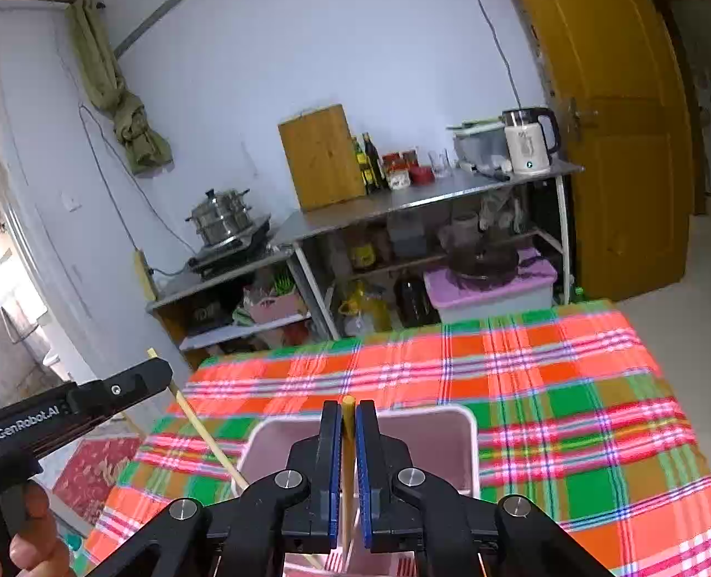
Prompt: Distance of the spot at (289,79) from the lens?
(A) 134 cm
(B) 86 cm
Response: A

Prompt: In terms of distance to the camera, which is greater: the spot at (85,349) or the spot at (583,345)?
(A) the spot at (85,349)
(B) the spot at (583,345)
Response: A

Prompt: What distance is the spot at (377,194) from the camera at?
(A) 142 cm
(B) 306 cm
Response: A

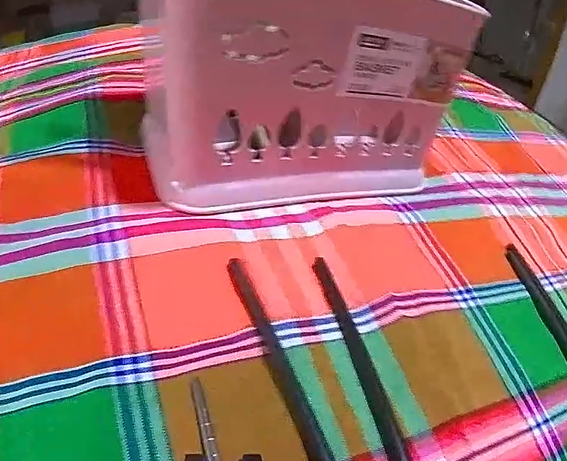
Prompt: Distance of the spot at (528,422) from the lens?
(A) 14 cm
(B) 23 cm
Response: A

Prompt: In terms of distance to the camera, which is greater: the spot at (168,204) or the spot at (85,372)?
(A) the spot at (85,372)
(B) the spot at (168,204)
Response: B

Prompt: What distance is the spot at (62,96) from the camera at?
(A) 14 cm
(B) 26 cm
Response: B

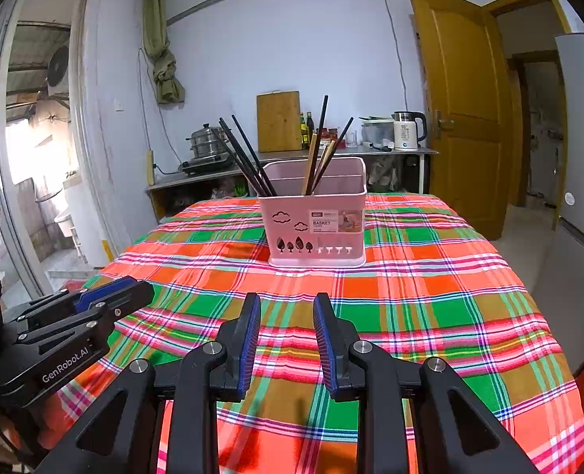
Prompt: Distance of the spot at (152,140) from the lens?
(A) 141 cm
(B) 264 cm
(C) 920 cm
(D) 492 cm
Response: A

Prompt: In terms of distance to the camera, which is greater: the spot at (260,237) or the spot at (256,135)?
(A) the spot at (260,237)
(B) the spot at (256,135)
Response: B

Prompt: What distance is the spot at (444,329) from the camera at?
(A) 13 cm
(B) 9 cm
(C) 5 cm
(D) 21 cm
Response: D

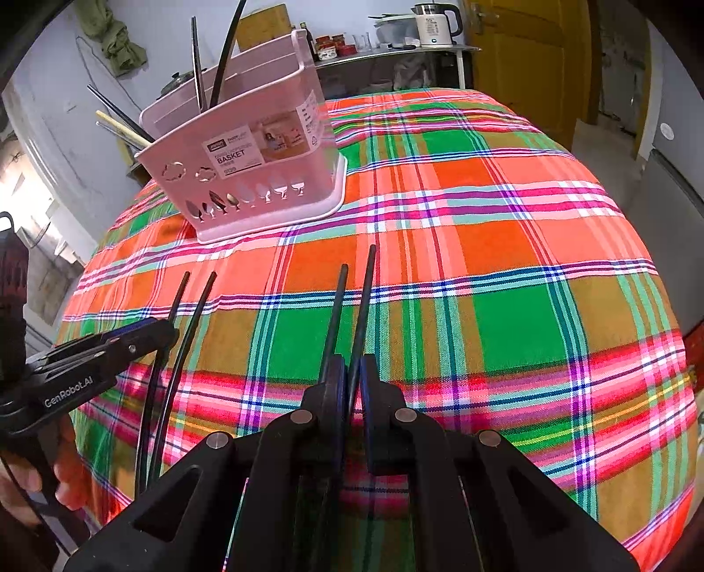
Prompt: Distance of the spot at (154,363) from the lens?
(A) 16 cm
(B) 32 cm
(C) 8 cm
(D) 63 cm
Response: A

Prompt: In terms of distance to the camera, which is greater: the spot at (381,452) or the spot at (282,397)?
(A) the spot at (381,452)
(B) the spot at (282,397)
Response: B

Prompt: What distance is the spot at (236,115) from the camera at?
(A) 27 cm
(B) 56 cm
(C) 13 cm
(D) 6 cm
Response: C

